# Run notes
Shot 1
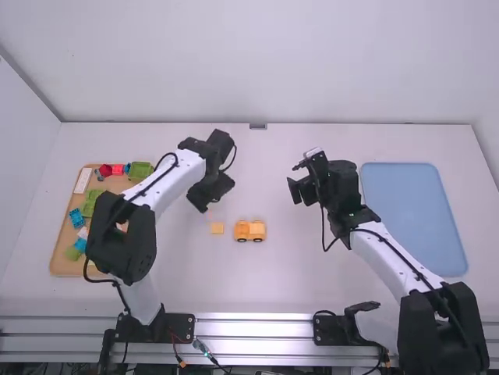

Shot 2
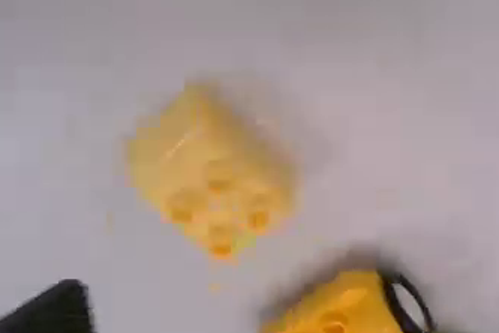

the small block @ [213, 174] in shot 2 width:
1.9 in.
